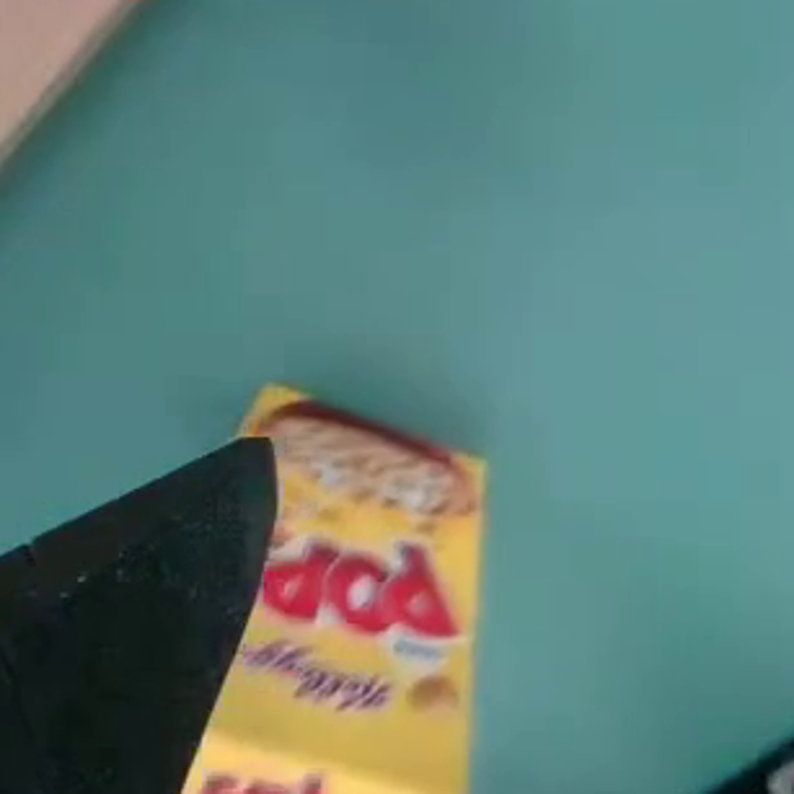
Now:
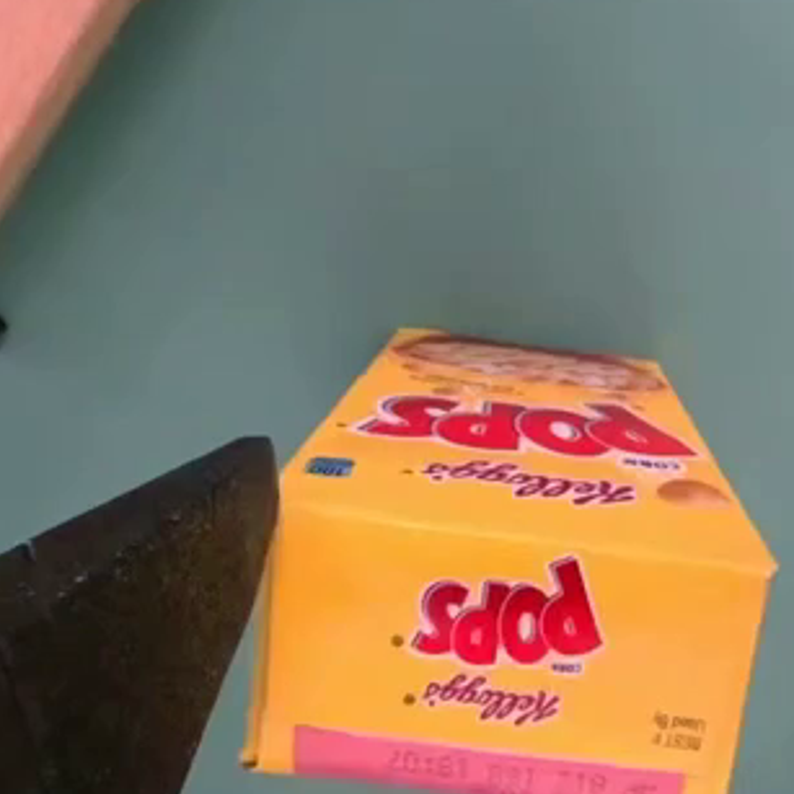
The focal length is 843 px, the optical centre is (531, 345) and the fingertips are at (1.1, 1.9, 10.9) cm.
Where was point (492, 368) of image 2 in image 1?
[332, 472]
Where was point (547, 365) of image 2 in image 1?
[380, 468]
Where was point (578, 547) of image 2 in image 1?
[324, 767]
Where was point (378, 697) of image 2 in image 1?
out of view
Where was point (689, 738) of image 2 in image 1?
out of view
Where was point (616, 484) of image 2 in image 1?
[380, 681]
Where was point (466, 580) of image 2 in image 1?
[241, 775]
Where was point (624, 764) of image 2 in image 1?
out of view
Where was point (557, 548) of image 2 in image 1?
[308, 768]
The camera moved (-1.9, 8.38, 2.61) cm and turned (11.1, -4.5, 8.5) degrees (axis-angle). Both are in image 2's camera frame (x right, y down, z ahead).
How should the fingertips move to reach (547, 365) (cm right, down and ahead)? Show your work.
Match in image 1: (380, 468)
Lens distortion: small
Corrected for the turn = (380, 468) rotated by (-11.1, 4.5, -8.5) degrees = (475, 657)
Disparity in y = 657 - 365 = 292 px
Pixels from centre = 657 - 345 = 312 px
Depth = (focal length * move down - pixels from centre * move ahead) / disparity = (843 * 8.38 - 312 * 2.61) / 292 = (7064.34 - 814.32) / 292 = 6250.02 / 292 = 21.4 cm
Right of the camera = (x - centre x) * depth / focal length = (547 - 531) * 21.4 / 843 = 0.4 cm
Down from the camera = (y - centre y) * depth / focal length = (365 - 345) * 21.4 / 843 = 0.5 cm
From the fingertips = (right, down, depth) - fingertips = (0.4, 0.5, 21.4) - (1.1, 1.9, 10.9) = (-0.7, -1.4, 10.5) cm
Would closing now pinch that exact spot? no
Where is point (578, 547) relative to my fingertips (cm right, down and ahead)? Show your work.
Match in image 1: (324, 767)
Lens distortion: small
Corrected for the turn = (324, 767) rotated by (-11.1, 4.5, -8.5) degrees = (455, 1013)
Disparity in y = 1013 - 547 = 466 px
Pixels from centre = 1013 - 345 = 668 px
Depth = (focal length * move down - pixels from centre * move ahead) / disparity = (843 * 8.38 - 668 * 2.61) / 466 = (7064.34 - 1743.48) / 466 = 5320.86 / 466 = 11.4 cm
Right of the camera = (x - centre x) * depth / focal length = (578 - 531) * 11.4 / 843 = 0.6 cm
Down from the camera = (y - centre y) * depth / focal length = (547 - 345) * 11.4 / 843 = 2.7 cm
From the fingertips = (right, down, depth) - fingertips = (0.6, 2.7, 11.4) - (1.1, 1.9, 10.9) = (-0.5, 0.8, 0.5) cm
Would closing now pinch that exact spot? yes
